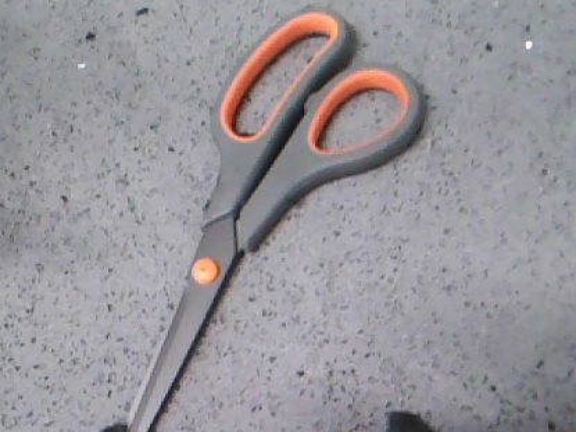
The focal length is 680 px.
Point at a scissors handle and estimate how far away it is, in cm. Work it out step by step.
Location: (306, 164)
Edges: (257, 188), (416, 83)
Apparent span = √((416 - 257)² + (188 - 83)²) = 191 px
Physical span ≈ 7.4 cm
Distance from the camera = focal length · physical span / apparent span = 680 · 7.4 / 191 = 26.3 cm
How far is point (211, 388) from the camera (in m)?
0.251
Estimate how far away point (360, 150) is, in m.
0.261
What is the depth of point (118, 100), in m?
0.302
